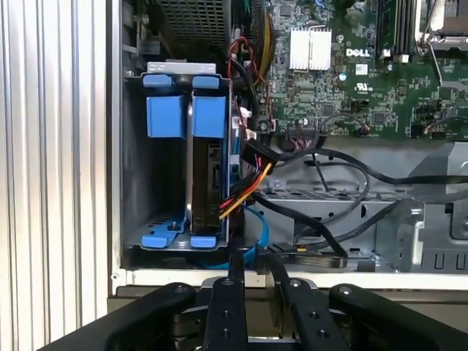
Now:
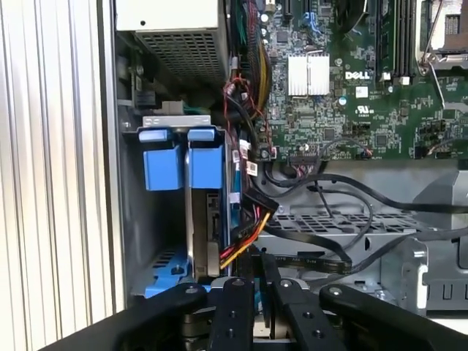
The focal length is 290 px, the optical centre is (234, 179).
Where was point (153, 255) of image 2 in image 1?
[149, 216]
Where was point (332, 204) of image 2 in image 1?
[328, 181]
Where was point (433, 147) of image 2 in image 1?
[428, 125]
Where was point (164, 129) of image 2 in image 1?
[168, 76]
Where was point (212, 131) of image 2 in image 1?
[217, 79]
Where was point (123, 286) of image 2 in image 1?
[120, 232]
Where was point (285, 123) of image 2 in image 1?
[285, 96]
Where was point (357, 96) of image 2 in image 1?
[357, 73]
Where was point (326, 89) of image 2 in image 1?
[327, 64]
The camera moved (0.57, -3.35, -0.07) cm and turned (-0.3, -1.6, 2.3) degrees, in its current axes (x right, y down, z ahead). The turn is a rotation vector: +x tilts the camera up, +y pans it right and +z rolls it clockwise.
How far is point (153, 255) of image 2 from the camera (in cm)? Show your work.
In image 1: (149, 216)
Lens distortion: small
Without the rotation = (149, 216) rotated by (0.3, 1.6, -2.3) degrees = (159, 217)
Shift in y = 217 − 255 = -38 px
Pixels from centre = 217 − 179 = 38 px
Depth = (focal length × move down − pixels from centre × move ahead) / shift = (290 × (-3.35) − 38 × (-0.07)) / (-38) = (-971.5 − (-2.66)) / (-38) = -968.84 / (-38) = 25.5 cm
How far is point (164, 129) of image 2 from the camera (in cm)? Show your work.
In image 1: (168, 76)
Lens distortion: small
Without the rotation = (168, 76) rotated by (0.3, 1.6, -2.3) degrees = (172, 77)
Shift in y = 77 − 129 = -52 px
Pixels from centre = 77 − 179 = -102 px
Depth = (focal length × move down − pixels from centre × move ahead) / shift = (290 × (-3.35) − (-102) × (-0.07)) / (-52) = (-971.5 − 7.14) / (-52) = -978.64 / (-52) = 18.8 cm
